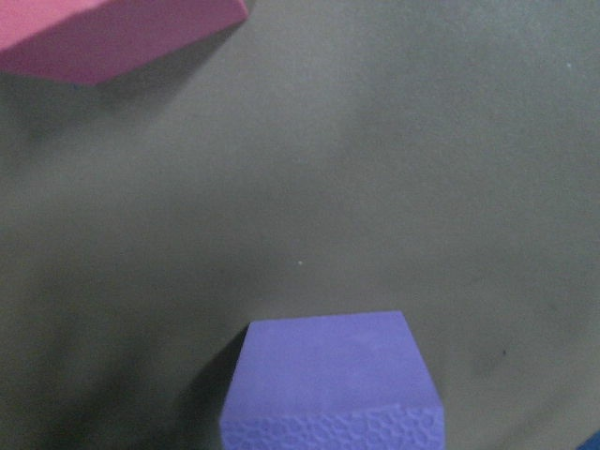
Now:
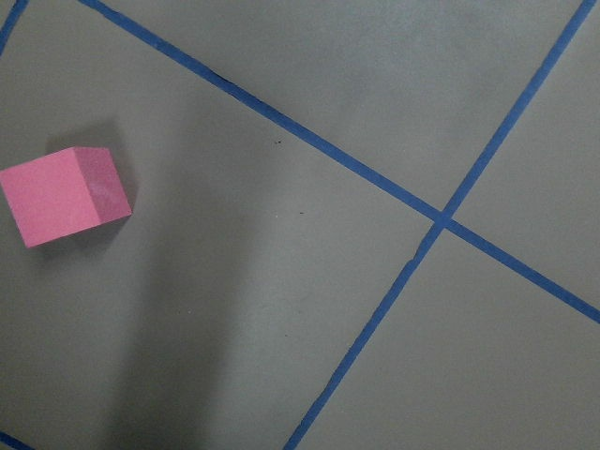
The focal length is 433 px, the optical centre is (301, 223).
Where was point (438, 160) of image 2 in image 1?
out of view
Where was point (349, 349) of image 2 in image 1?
out of view
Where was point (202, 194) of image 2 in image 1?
out of view
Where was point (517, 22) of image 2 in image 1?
out of view
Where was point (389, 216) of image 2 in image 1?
out of view
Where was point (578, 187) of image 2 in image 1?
out of view
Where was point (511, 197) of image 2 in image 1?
out of view
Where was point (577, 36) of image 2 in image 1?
out of view
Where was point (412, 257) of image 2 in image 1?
out of view
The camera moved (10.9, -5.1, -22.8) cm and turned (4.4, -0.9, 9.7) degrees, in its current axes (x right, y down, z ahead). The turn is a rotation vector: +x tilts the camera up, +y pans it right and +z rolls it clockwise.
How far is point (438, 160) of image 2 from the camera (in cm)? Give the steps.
Same point in image 1: out of view, so can't triangulate
Depth ≈ 37.5 cm
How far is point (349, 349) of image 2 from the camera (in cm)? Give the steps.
Same point in image 1: out of view, so can't triangulate
Depth ≈ 40.1 cm
